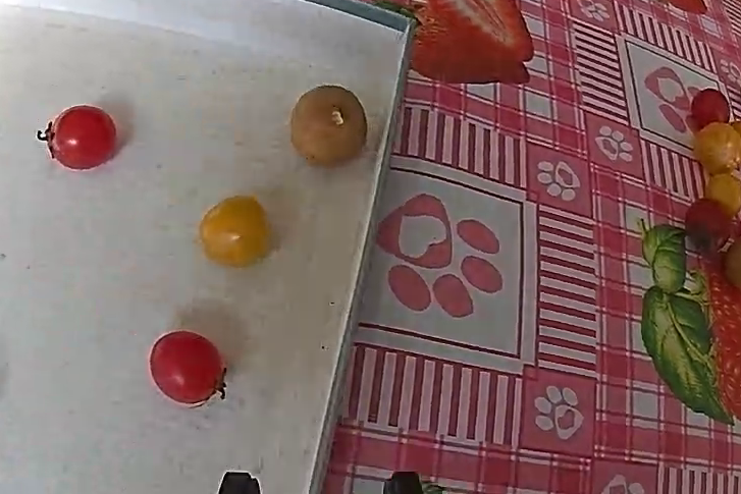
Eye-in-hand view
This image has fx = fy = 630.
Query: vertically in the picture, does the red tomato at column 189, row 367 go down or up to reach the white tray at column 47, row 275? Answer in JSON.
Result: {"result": "up"}
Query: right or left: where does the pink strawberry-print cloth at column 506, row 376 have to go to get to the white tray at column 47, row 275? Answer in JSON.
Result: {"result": "left"}
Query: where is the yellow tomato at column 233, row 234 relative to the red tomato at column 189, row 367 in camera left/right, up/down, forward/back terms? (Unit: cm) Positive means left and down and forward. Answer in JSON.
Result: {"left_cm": -1.0, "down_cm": -3.8, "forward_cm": 1.4}
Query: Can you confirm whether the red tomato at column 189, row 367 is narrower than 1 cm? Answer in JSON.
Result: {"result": false}
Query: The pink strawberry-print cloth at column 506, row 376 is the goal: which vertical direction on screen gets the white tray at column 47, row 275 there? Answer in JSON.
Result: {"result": "down"}
